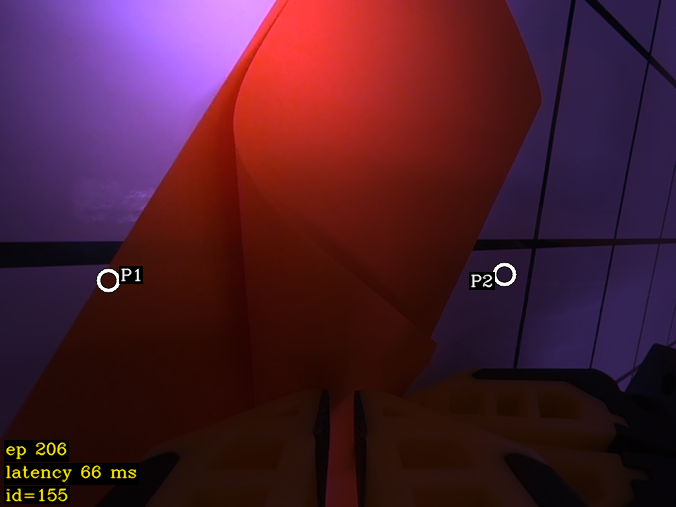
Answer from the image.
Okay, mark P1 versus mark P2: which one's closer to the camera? mark P1
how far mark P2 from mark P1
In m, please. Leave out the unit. 0.137
